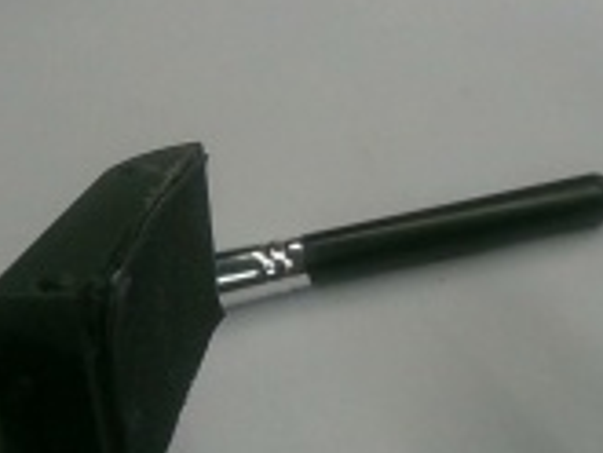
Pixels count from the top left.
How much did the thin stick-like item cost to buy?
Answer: The photo doesn't show its price, so I can't tell.
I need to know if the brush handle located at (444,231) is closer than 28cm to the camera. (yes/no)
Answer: yes
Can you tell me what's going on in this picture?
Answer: A slim dark handle with a shiny silver metal band sticks out from behind a dark, angular gripper part at the left, against a plain pale grey background.
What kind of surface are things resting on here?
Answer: A plain, light grey surface.
